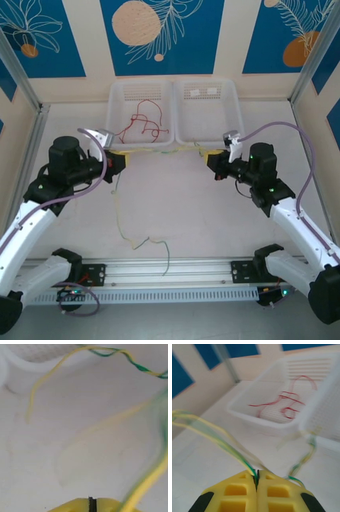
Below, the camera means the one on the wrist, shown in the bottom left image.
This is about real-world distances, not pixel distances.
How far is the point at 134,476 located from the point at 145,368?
9.70 inches

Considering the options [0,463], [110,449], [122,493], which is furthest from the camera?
[110,449]

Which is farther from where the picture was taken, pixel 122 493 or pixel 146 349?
pixel 146 349

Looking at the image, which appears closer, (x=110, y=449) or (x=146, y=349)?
(x=110, y=449)

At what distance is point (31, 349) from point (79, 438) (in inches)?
7.12

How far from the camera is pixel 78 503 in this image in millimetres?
88

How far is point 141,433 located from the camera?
518 millimetres

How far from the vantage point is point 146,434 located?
20.56 inches

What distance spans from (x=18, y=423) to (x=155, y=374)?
29.9 centimetres

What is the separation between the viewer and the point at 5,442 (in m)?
0.423

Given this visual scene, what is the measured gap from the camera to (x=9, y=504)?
381mm

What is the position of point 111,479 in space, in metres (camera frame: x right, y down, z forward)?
(0.039, 0.072, 0.450)

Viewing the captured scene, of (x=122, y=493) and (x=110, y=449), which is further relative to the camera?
(x=110, y=449)

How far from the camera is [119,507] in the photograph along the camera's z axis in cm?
8.4

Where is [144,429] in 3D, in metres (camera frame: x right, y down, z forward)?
(0.101, 0.002, 0.527)

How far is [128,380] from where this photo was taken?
1.900ft

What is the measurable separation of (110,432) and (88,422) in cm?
4.0

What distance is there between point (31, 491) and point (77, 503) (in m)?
0.323

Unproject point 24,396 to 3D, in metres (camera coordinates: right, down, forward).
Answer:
(-0.091, -0.049, 0.476)

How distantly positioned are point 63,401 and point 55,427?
2.07 inches

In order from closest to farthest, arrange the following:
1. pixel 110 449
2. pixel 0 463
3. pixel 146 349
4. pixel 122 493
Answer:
1. pixel 0 463
2. pixel 122 493
3. pixel 110 449
4. pixel 146 349

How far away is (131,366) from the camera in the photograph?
60.8 centimetres

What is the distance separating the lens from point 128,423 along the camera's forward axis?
0.521 meters
